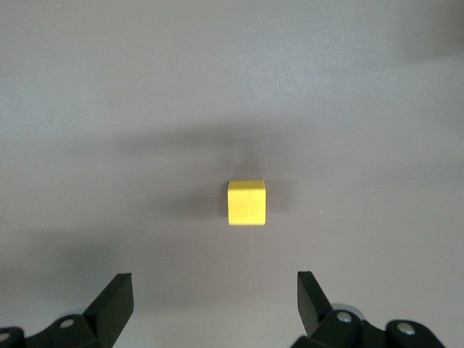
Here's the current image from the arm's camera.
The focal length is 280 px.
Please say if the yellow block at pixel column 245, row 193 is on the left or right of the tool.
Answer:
I'd say right.
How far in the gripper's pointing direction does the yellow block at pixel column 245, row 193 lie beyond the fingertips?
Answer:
Looks like 208 mm.
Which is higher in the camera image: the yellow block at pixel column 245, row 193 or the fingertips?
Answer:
In the camera image, the yellow block at pixel column 245, row 193 appears higher than the fingertips.
